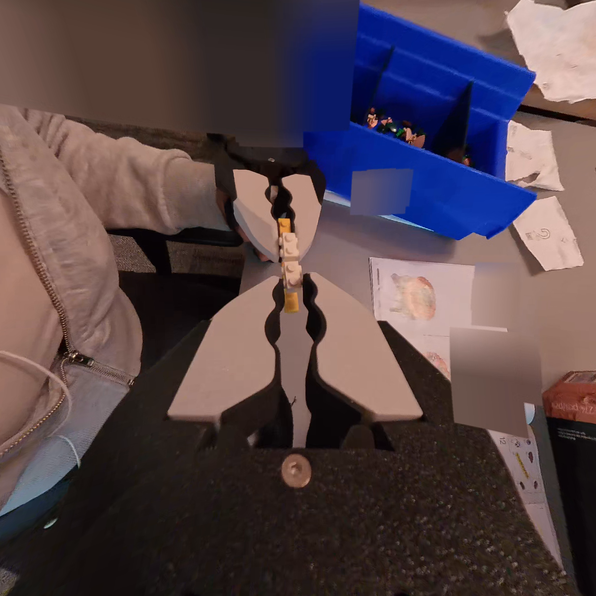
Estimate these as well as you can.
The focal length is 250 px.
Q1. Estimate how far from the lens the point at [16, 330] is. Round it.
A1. Looks like 16 cm.

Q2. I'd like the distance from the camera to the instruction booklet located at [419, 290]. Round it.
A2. Depth: 32 cm.

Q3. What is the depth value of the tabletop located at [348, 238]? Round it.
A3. Maybe 33 cm.

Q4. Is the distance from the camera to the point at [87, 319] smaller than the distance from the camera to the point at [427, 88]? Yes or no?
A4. yes

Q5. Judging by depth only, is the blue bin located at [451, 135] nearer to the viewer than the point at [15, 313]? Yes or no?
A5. no

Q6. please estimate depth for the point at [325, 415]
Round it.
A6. The camera is 7 cm from the point at [325, 415].

